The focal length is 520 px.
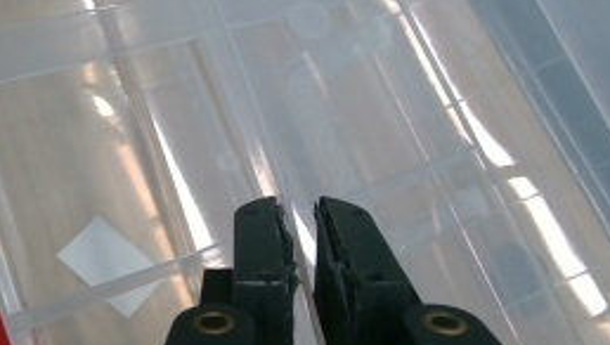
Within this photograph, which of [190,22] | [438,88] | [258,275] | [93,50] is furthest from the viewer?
[438,88]

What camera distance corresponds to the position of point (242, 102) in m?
0.327

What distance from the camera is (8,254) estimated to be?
0.842 ft

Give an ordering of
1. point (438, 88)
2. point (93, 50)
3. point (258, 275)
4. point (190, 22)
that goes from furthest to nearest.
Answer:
1. point (438, 88)
2. point (190, 22)
3. point (93, 50)
4. point (258, 275)

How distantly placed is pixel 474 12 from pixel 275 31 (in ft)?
0.484

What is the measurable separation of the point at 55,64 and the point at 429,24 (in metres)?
0.254

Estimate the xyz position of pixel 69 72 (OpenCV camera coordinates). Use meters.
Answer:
(-0.143, -0.061, 0.304)

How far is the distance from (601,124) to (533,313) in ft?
0.492

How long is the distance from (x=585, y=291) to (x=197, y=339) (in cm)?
32.8

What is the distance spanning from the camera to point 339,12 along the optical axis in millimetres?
371

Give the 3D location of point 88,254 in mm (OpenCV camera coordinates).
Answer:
(-119, 45, 271)

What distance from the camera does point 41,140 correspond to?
28.4 centimetres

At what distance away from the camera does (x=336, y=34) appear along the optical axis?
364 mm

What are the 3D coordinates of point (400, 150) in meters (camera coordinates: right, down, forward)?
(0.061, -0.014, 0.342)

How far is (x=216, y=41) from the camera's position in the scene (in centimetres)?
33.8

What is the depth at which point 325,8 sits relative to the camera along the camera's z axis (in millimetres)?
369

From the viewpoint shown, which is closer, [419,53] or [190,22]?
[190,22]

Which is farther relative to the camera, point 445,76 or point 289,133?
point 445,76

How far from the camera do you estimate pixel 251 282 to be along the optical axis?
0.254 feet

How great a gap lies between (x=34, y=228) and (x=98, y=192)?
3.9 centimetres

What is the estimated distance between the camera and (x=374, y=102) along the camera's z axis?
1.153ft

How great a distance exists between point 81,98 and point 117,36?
0.048 m

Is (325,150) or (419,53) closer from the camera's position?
(325,150)
